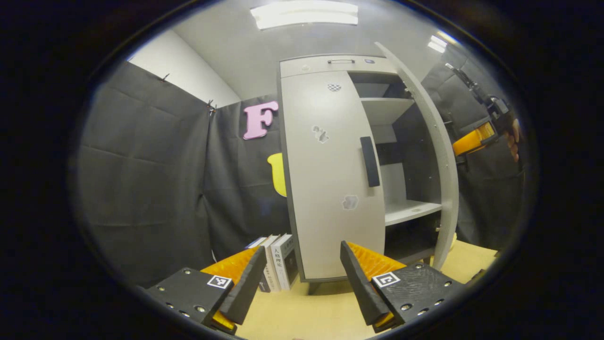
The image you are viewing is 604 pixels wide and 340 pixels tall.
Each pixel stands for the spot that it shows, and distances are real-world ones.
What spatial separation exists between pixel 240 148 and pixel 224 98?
61.48 inches

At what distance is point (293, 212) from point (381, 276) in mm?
350

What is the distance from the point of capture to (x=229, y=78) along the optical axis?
178.8 cm

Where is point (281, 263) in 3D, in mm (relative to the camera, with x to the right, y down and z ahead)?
(-70, 374, 453)

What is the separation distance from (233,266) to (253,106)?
4.039 ft

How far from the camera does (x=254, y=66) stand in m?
1.643

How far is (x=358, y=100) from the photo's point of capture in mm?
403

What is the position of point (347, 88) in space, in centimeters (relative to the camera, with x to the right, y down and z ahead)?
(15.7, -32.1, 41.7)

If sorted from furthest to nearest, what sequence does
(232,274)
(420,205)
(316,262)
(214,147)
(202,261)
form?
(214,147) > (202,261) > (420,205) > (316,262) > (232,274)

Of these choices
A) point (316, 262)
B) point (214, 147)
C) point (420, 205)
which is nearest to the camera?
point (316, 262)

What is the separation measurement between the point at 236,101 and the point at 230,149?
6.344ft

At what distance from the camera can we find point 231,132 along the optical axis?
3.361 feet

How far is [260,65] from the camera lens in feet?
5.393

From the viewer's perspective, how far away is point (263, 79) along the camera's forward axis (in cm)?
201.3

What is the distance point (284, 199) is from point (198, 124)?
0.912m

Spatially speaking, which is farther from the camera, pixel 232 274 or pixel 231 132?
pixel 231 132

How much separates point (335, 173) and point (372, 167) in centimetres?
10.0

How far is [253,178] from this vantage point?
0.959 m

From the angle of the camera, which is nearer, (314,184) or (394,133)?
(314,184)

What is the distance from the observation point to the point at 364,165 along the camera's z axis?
378mm

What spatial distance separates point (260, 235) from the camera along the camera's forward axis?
0.933 m

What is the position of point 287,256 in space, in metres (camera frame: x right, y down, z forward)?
(-0.051, 0.364, 0.496)

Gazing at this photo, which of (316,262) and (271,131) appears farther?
(271,131)
